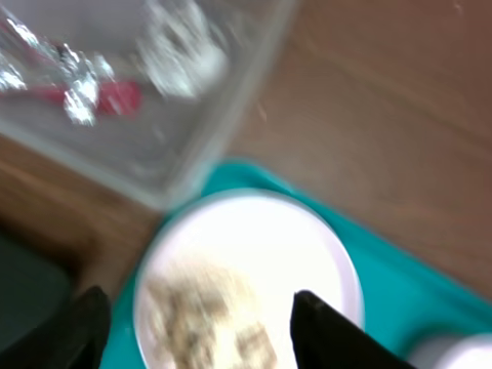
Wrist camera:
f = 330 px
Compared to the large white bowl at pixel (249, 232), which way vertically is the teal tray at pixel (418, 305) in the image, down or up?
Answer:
down
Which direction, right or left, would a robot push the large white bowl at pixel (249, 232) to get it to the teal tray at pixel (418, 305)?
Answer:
right
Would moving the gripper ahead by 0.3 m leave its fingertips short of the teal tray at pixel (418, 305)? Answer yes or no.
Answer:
no
